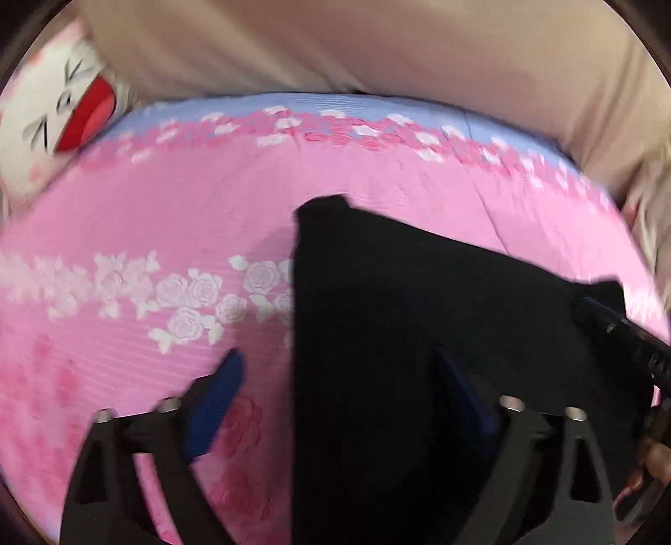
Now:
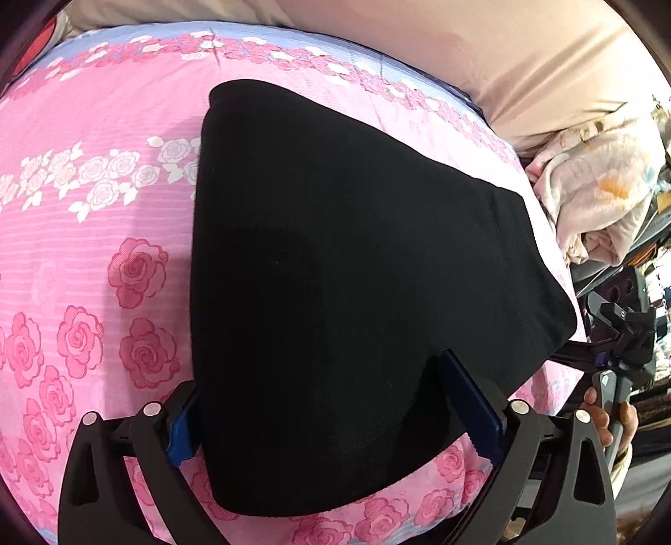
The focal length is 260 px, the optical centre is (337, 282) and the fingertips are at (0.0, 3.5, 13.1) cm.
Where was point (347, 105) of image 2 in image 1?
[446, 190]
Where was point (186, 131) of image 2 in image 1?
[273, 250]
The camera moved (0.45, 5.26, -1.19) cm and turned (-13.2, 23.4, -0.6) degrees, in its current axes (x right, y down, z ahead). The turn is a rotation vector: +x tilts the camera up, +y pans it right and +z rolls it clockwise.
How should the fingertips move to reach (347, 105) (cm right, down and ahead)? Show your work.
In image 1: (446, 190)
Lens distortion: too large to triangulate
Estimated depth ≈ 23.8 cm
Right of the camera ≈ 1.1 cm
Down from the camera ≈ -19.6 cm
Offset = (right, down, depth) − fingertips = (1.1, -19.6, 23.8) − (0.0, 3.5, 13.1) = (1.1, -23.1, 10.7) cm
Between the fingers? no
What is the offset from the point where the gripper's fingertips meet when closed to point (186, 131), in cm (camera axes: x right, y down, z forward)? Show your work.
In image 1: (273, 250)
Lens distortion: too large to triangulate
Estimated depth ≈ 14.3 cm
Right of the camera ≈ -11.1 cm
Down from the camera ≈ -11.1 cm
Offset = (right, down, depth) − fingertips = (-11.1, -11.1, 14.3) − (0.0, 3.5, 13.1) = (-11.1, -14.6, 1.2) cm
Between the fingers? no
